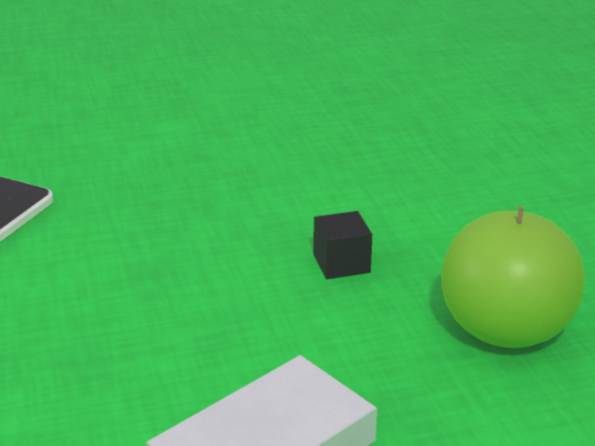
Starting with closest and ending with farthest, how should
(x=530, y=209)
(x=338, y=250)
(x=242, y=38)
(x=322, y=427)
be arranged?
1. (x=322, y=427)
2. (x=338, y=250)
3. (x=530, y=209)
4. (x=242, y=38)

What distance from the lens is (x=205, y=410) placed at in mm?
514

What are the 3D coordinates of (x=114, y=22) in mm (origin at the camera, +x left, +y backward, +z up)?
(180, -1036, 198)

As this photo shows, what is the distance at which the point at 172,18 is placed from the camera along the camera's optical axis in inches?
41.26

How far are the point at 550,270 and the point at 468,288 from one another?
0.044 meters

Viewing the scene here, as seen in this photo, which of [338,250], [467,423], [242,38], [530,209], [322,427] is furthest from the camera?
[242,38]

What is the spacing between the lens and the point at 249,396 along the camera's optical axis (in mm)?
522

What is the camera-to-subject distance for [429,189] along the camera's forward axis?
751 millimetres

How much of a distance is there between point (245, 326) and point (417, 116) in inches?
12.27

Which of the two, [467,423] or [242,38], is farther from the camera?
[242,38]

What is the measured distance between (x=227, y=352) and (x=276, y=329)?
0.114ft

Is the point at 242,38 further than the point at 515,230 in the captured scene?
Yes

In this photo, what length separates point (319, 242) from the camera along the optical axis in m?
0.655

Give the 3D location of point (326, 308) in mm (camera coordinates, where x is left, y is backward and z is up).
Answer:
(-17, -625, -51)

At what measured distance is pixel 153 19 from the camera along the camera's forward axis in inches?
41.16

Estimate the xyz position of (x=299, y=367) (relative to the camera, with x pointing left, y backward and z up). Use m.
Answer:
(-0.001, -0.542, -0.075)

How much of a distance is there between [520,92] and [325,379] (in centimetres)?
44.5

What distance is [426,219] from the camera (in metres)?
0.714

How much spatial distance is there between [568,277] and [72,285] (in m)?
0.295

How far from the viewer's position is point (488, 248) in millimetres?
560

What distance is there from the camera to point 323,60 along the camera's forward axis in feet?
3.130

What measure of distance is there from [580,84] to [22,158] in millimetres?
473
